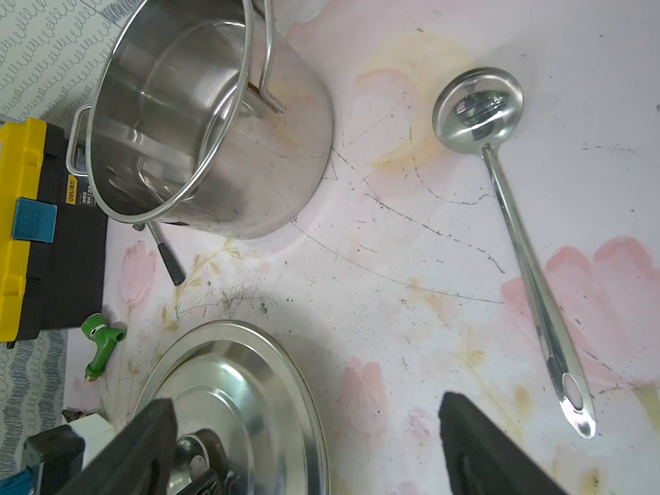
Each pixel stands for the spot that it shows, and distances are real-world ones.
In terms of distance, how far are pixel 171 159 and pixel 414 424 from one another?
443 millimetres

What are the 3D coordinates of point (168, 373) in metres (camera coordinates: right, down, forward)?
(-0.195, 0.139, 0.400)

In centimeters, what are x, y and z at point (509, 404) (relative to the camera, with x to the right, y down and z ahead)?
(14.6, 11.8, 29.8)

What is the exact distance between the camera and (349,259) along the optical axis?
0.382 m

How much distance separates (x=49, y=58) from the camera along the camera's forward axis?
55.7 cm

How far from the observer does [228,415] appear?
34.4 centimetres

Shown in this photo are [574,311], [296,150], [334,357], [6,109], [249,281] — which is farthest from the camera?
[6,109]

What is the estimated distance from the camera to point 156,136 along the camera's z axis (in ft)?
1.494

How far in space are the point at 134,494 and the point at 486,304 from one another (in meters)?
0.299

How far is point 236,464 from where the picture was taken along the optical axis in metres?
0.329

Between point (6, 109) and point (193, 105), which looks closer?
point (193, 105)

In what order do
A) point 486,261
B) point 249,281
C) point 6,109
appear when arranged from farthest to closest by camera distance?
point 6,109, point 249,281, point 486,261

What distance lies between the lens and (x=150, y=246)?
572mm

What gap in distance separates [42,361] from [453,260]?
32.05 inches

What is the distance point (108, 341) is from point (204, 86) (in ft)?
1.414

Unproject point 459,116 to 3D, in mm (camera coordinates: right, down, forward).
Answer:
(115, -110, 305)

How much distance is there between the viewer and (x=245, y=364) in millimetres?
351

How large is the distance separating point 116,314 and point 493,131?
64.2 cm

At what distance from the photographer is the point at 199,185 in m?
0.281

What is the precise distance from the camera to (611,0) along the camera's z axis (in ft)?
0.964

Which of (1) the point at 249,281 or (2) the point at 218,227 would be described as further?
(1) the point at 249,281

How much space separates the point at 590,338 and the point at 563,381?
1.44 inches

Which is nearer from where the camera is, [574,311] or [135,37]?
[574,311]
